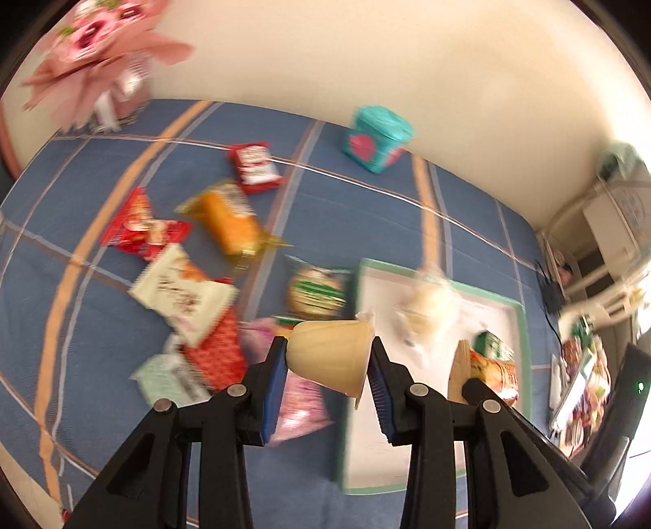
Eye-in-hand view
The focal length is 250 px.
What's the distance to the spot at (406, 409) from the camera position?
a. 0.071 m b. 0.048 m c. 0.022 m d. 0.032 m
a

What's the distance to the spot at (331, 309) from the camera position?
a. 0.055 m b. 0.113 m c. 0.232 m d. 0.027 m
c

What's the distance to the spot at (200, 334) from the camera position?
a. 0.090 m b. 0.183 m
b

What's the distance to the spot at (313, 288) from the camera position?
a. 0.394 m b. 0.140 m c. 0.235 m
c

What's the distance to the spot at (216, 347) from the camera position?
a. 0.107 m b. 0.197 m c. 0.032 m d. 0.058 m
b

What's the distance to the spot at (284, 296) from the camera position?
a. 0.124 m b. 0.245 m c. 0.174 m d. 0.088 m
b

